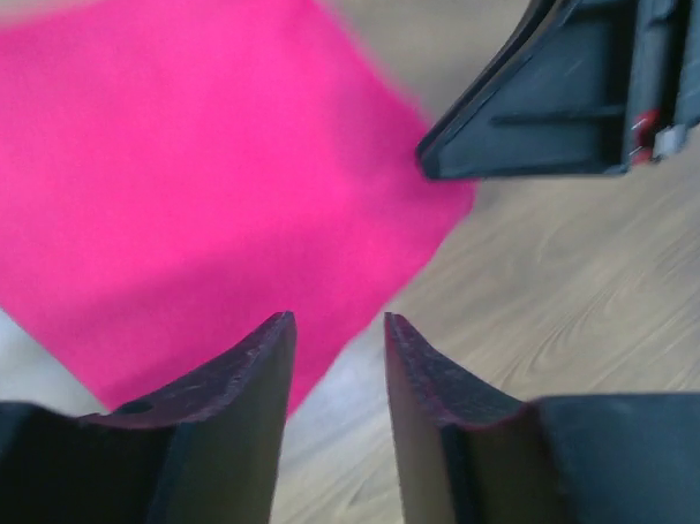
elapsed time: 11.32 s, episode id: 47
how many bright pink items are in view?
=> Just one
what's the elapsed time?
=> 11.32 s
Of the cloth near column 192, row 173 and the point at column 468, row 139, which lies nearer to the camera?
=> the point at column 468, row 139
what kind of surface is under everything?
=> It's a grey-brown surface with a wood-grain look.
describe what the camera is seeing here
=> A wrist-camera view of a bright pink cloth lying on a grey-brown surface, with dark gripper fingers at the bottom and another dark gripper-like part at the upper right.
